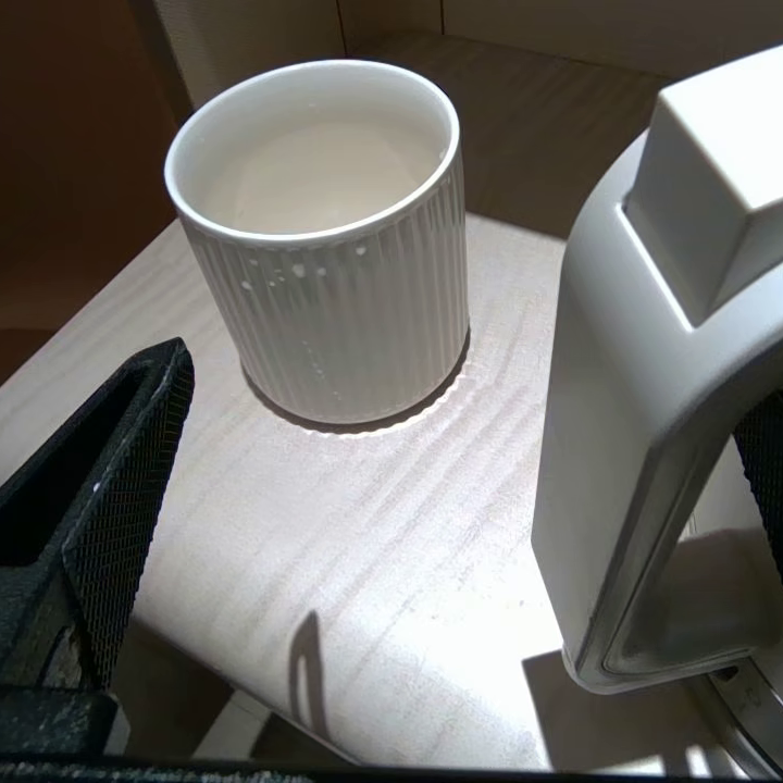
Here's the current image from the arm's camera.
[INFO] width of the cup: 91 mm.
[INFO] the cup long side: 136 mm.
